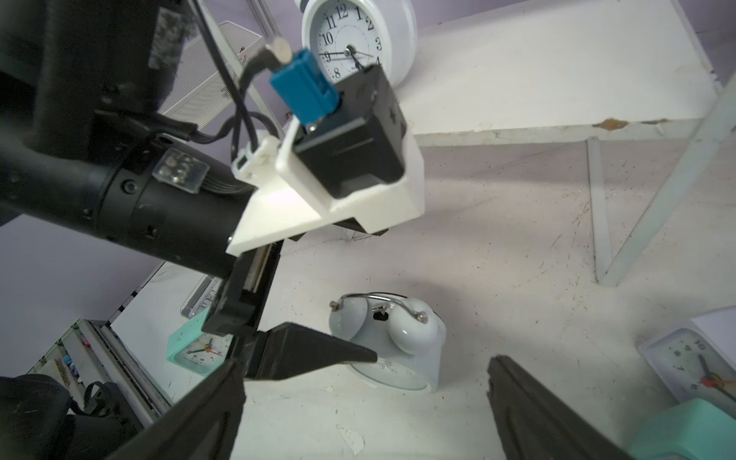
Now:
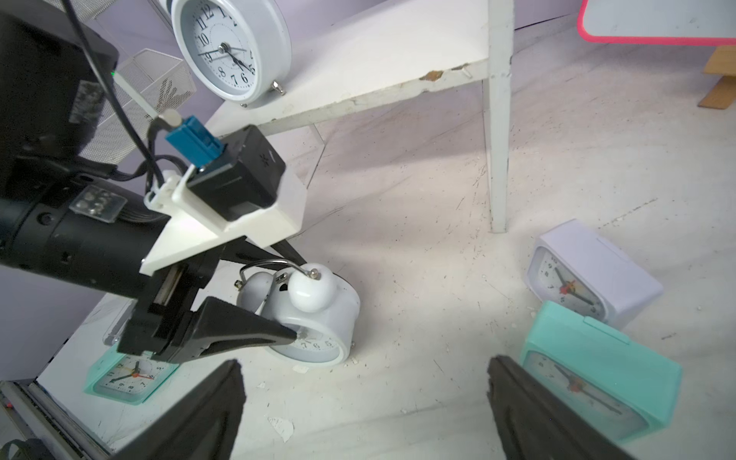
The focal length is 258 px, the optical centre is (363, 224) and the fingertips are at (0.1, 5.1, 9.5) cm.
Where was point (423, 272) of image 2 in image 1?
[510, 310]
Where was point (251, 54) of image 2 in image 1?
[378, 60]
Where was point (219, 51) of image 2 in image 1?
[344, 54]
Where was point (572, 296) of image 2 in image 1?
[717, 391]
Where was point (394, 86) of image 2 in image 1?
[556, 127]
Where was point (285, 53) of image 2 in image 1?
[409, 60]
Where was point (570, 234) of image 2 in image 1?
[734, 325]
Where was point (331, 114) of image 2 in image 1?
[462, 141]
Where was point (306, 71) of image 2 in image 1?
[419, 79]
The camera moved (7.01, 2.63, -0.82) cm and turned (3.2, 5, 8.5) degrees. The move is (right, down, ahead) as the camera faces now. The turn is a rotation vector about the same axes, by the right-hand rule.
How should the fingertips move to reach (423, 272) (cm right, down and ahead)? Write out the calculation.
Match in image 1: (510, 310)
Lens distortion: small
Without the rotation = (510, 310) rotated by (-3.2, -5, -8.5) degrees = (495, 301)
Disparity in x = 495 − 423 = 72 px
Pixels from centre = 495 − 363 = 132 px
Depth = (focal length × move right − pixels from centre × move ahead) / disparity = (258 × 7.01 − 132 × (-0.82)) / 72 = (1808.58 − (-108.24)) / 72 = 1916.82 / 72 = 26.6 cm
Right of the camera ≈ 6.1 cm
Down from the camera ≈ 4.6 cm
Offset = (right, down, depth) − fingertips = (6.1, 4.6, 26.6) − (0.1, 5.1, 9.5) = (6.0, -0.5, 17.1) cm
Would the fingertips close on that exact spot? no
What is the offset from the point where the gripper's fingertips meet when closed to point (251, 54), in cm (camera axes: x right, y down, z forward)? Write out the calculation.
Match in image 1: (378, 60)
Lens distortion: small
Without the rotation = (378, 60) rotated by (-3.2, -5, -8.5) degrees = (333, 80)
Disparity in x = 333 − 251 = 82 px
Pixels from centre = 333 − 363 = -30 px
Depth = (focal length × move right − pixels from centre × move ahead) / disparity = (258 × 7.01 − (-30) × (-0.82)) / 82 = (1808.58 − 24.6) / 82 = 1783.98 / 82 = 21.8 cm
Right of the camera ≈ -9.5 cm
Down from the camera ≈ -13.4 cm
Offset = (right, down, depth) − fingertips = (-9.5, -13.4, 21.8) − (0.1, 5.1, 9.5) = (-9.6, -18.5, 12.3) cm
Would the fingertips close on that exact spot? no
